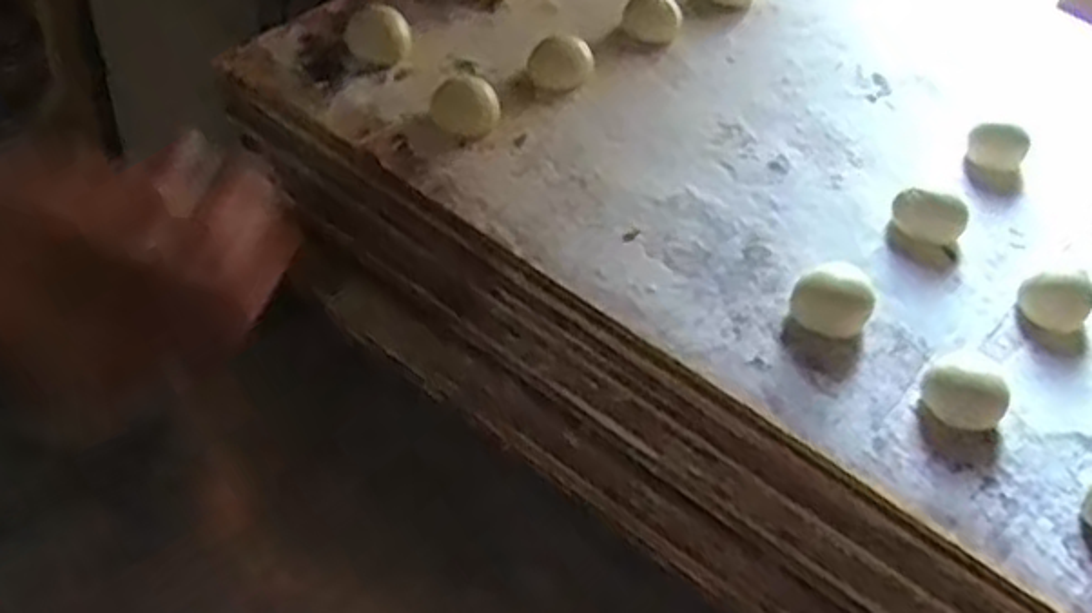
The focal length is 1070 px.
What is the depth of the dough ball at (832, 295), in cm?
46.2
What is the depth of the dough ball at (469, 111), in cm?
52.8
